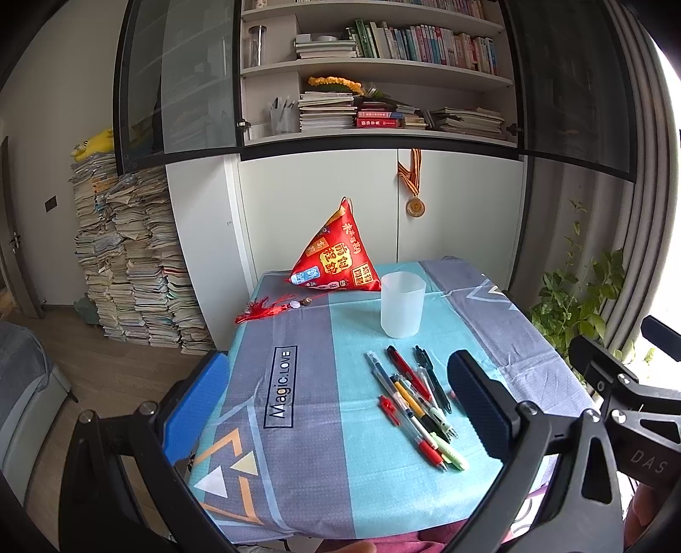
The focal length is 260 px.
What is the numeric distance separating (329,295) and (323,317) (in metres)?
0.079

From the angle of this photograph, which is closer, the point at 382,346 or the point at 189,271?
the point at 382,346

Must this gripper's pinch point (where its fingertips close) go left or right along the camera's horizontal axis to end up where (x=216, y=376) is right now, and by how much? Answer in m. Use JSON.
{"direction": "left", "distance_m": 0.051}

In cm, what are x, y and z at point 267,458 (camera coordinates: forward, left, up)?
(24.7, 8.9, -21.6)

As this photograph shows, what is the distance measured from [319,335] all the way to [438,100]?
1113mm

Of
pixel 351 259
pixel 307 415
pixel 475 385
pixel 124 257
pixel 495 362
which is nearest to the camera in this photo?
pixel 475 385

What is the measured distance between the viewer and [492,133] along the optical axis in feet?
2.664

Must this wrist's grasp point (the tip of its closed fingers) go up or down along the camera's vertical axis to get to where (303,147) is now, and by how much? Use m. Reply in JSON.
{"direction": "up", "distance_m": 0.453}

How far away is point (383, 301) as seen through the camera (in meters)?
0.436

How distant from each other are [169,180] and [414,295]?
83.5 centimetres

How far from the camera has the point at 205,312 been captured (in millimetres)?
943

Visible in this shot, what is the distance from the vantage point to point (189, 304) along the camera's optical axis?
1.020 meters

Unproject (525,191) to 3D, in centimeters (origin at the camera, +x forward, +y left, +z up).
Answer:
(80.9, -72.6, 34.4)

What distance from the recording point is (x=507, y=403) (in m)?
0.067

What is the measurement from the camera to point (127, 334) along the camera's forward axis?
1121 millimetres

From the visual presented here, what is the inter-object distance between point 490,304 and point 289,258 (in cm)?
67.1

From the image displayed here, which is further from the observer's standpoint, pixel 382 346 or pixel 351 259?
pixel 351 259

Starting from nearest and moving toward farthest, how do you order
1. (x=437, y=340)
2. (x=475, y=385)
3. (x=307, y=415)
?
(x=475, y=385), (x=307, y=415), (x=437, y=340)

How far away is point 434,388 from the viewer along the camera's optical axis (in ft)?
1.084

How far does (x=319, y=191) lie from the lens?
81.1 centimetres

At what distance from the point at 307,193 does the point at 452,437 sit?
2.522ft

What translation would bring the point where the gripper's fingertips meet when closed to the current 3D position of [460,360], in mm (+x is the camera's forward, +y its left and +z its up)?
(-35, -49, 1)

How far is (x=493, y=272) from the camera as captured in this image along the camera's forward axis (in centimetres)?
97.2

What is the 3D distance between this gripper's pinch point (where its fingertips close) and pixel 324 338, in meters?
0.329

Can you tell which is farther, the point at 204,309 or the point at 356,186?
the point at 204,309

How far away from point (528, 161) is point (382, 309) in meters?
0.895

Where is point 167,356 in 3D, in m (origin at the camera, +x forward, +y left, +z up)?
(1.095, 0.907, -0.411)
